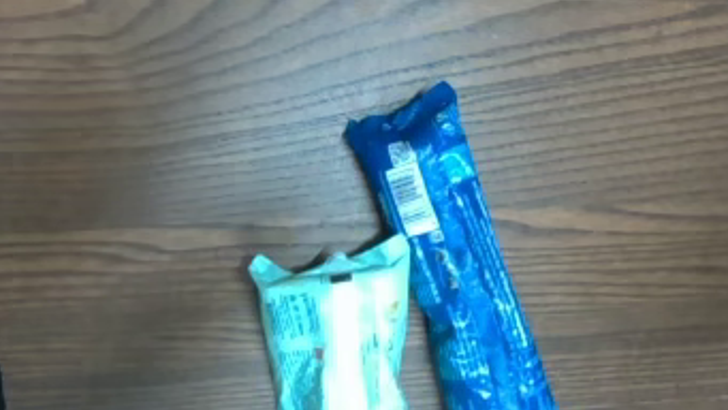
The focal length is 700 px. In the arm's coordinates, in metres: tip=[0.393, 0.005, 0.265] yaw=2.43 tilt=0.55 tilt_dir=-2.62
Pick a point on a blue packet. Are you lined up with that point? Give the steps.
Blue packet: at (408, 144)
Going straight down, the gripper lands at: (251, 235)
Gap right in the image ≈ 0.077 m
Gap up in the image ≈ 0.048 m
Image right, in the arm's axes = (cos(yaw), sin(yaw)) = (cos(2.43), sin(2.43)) = (-0.757, 0.653)
Image up, in the arm's axes = (-sin(yaw), cos(yaw)) = (-0.653, -0.757)
Move = gap right × image right + gap up × image up = 0.077 × (-0.757, 0.653) + 0.048 × (-0.653, -0.757) = (-0.090, 0.014) m
New position = tip + move = (0.393, 0.005) + (-0.090, 0.014) = (0.303, 0.019) m
Length of the move = √((-0.090)² + 0.014²) = 0.091 m
Lined up (within 0.02 m)? 0.091 ≥ 0.02, so no
